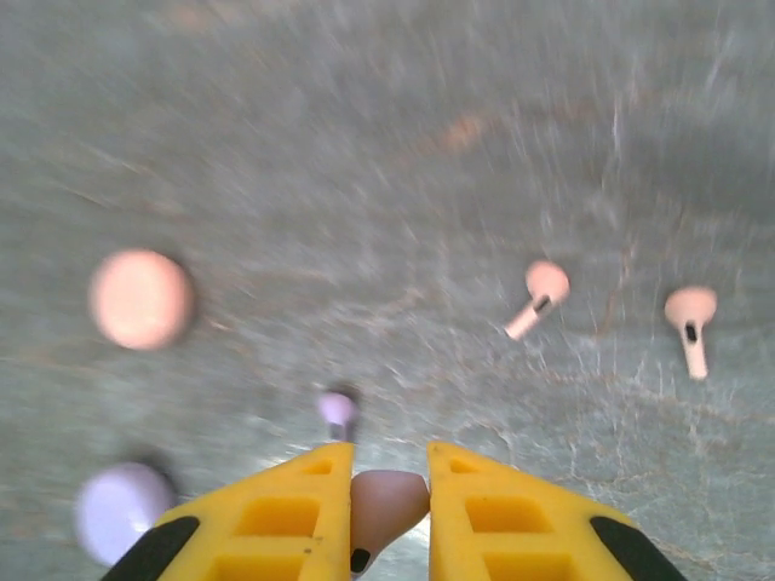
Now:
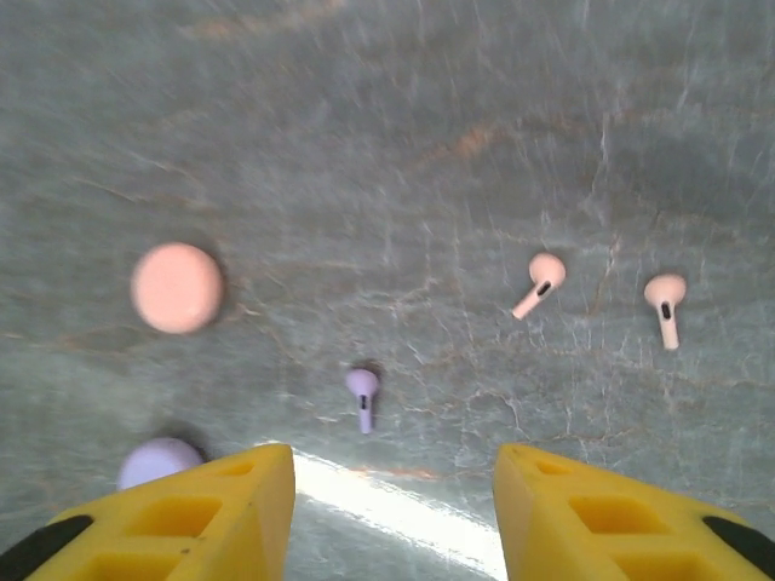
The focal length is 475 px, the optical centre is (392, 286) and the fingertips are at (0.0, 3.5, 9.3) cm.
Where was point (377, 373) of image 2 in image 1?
[354, 397]
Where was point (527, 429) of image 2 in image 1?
[524, 467]
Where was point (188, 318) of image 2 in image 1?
[153, 332]
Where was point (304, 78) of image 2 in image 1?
[277, 66]
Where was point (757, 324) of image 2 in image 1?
out of view
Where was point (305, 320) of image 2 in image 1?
[278, 336]
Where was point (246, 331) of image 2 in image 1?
[215, 347]
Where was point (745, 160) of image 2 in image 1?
out of view
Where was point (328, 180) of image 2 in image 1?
[302, 180]
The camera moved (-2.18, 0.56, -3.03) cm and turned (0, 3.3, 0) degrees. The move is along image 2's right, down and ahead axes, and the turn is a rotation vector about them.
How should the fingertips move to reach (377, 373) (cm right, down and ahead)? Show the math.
In image 1: (354, 397)
Lens distortion: small
Without the rotation = (354, 397) rotated by (0, -3.3, 0) degrees = (326, 398)
Disparity in x = 326 - 377 = -51 px
Pixels from centre = 326 - 392 = -66 px
Depth = (focal length × move right - pixels from centre × move ahead) / disparity = (475 × (-2.18) - (-66) × (-3.03)) / (-51) = (-1035.5 - 199.98) / (-51) = -1235.48 / (-51) = 24.2 cm
Right of the camera = (x - centre x) × depth / focal length = (377 - 392) × 24.2 / 475 = -0.8 cm
Down from the camera = (y - centre y) × depth / focal length = (373 - 286) × 24.2 / 475 = 4.4 cm
Offset = (right, down, depth) - fingertips = (-0.8, 4.4, 24.2) - (0.0, 3.5, 9.3) = (-0.8, 0.9, 14.9) cm
Between the fingers? no
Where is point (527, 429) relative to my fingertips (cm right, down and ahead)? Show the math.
In image 1: (524, 467)
Lens distortion: small
Without the rotation = (524, 467) rotated by (0, -3.3, 0) degrees = (495, 464)
Disparity in y = 464 - 429 = 35 px
Pixels from centre = 464 - 286 = 178 px
Depth = (focal length × move down - pixels from centre × move ahead) / disparity = (475 × 0.56 - 178 × (-3.03)) / 35 = (266 - (-539.34)) / 35 = 805.34 / 35 = 23.0 cm
Right of the camera = (x - centre x) × depth / focal length = (527 - 392) × 23.0 / 475 = 6.5 cm
Down from the camera = (y - centre y) × depth / focal length = (429 - 286) × 23.0 / 475 = 6.9 cm
Offset = (right, down, depth) - fingertips = (6.5, 6.9, 23.0) - (0.0, 3.5, 9.3) = (6.5, 3.4, 13.7) cm
Between the fingers? no
